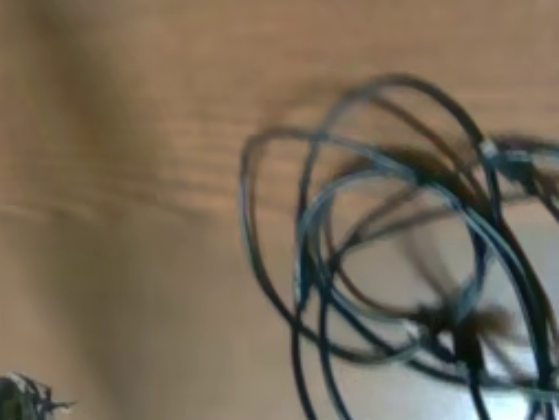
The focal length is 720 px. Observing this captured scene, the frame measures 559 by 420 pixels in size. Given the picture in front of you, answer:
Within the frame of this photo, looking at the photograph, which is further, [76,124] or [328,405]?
[76,124]

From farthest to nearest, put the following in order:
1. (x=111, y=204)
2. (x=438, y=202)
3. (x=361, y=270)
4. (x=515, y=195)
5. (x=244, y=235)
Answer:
(x=111, y=204) > (x=244, y=235) > (x=361, y=270) > (x=438, y=202) > (x=515, y=195)

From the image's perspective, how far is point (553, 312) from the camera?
0.370 m

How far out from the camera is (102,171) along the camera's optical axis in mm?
535

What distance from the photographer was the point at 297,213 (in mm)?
447

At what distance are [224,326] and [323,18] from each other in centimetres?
21.2

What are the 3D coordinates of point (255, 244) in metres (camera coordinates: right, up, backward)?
(-0.016, -0.022, -0.467)

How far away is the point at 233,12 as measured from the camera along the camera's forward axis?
18.06 inches

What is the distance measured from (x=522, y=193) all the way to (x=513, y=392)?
0.349 feet

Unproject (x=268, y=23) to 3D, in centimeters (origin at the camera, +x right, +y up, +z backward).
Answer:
(-0.7, 11.7, -44.6)

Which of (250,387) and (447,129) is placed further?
(250,387)

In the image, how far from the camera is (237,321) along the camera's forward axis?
18.95 inches

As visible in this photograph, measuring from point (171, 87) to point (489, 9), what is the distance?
222 mm

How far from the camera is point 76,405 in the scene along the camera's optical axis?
0.575 meters

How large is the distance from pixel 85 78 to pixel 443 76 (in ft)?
0.915

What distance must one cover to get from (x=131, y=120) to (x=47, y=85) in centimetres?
9.3

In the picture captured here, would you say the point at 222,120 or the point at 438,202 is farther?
the point at 222,120

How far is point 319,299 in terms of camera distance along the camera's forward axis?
44.5cm

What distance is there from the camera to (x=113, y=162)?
528 mm

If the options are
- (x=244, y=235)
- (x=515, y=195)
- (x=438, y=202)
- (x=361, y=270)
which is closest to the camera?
(x=515, y=195)

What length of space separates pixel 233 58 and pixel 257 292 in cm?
15.3

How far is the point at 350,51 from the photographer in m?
0.417

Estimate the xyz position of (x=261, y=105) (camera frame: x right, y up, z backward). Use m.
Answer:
(-0.011, 0.067, -0.454)
